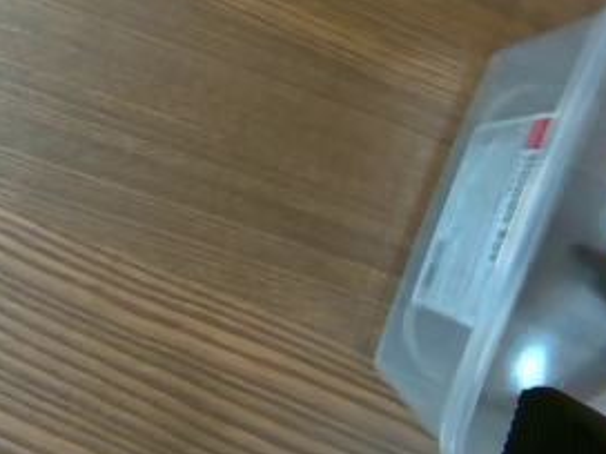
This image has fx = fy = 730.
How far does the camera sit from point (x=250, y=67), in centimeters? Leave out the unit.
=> 32.0
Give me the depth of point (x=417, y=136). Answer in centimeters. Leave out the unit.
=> 34.3
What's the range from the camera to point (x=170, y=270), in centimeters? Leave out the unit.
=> 31.9
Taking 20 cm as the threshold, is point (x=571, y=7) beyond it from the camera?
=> Yes.
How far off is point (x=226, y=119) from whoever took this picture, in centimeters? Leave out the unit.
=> 31.9
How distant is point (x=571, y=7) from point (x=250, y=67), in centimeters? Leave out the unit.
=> 15.5
